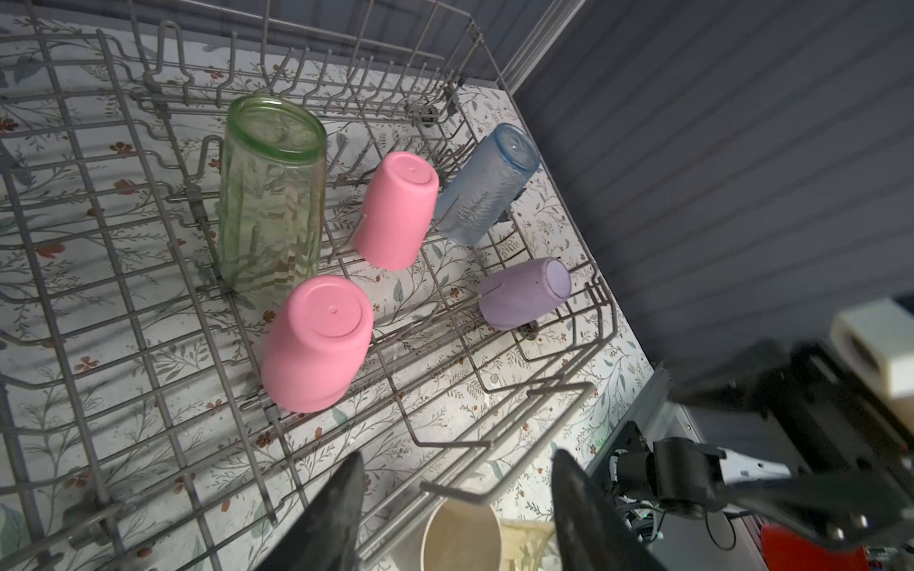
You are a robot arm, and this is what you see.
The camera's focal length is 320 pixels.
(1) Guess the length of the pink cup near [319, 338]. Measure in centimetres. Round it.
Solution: Best guess, 11 cm.
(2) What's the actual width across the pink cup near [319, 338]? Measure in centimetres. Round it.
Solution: My estimate is 6 cm.
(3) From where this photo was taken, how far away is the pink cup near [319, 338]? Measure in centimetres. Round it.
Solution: That's 21 cm.
